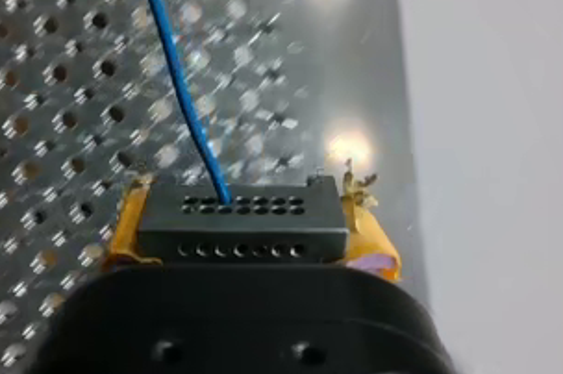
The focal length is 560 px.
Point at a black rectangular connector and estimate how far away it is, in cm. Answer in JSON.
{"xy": [282, 223], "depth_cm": 11.1}
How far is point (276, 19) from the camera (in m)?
0.250
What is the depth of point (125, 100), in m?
0.239
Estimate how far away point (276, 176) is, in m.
0.253
